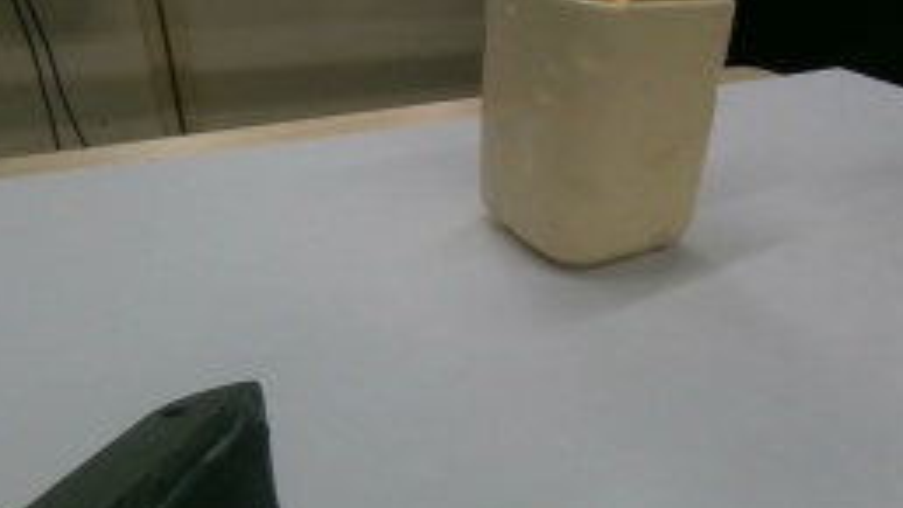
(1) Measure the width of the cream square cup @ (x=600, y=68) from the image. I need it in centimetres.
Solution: about 10 cm
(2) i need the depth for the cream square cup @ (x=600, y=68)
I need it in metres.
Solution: about 0.28 m
